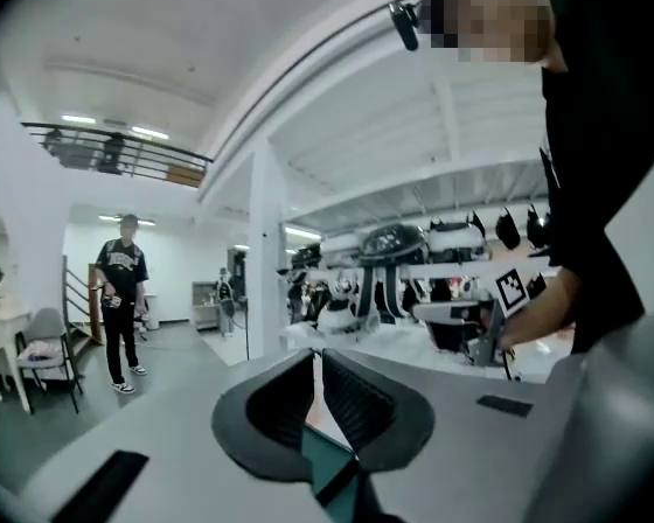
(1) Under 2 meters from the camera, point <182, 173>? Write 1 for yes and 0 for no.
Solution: 0
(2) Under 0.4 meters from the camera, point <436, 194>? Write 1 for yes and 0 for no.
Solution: 0
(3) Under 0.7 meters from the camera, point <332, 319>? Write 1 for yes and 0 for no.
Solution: 0
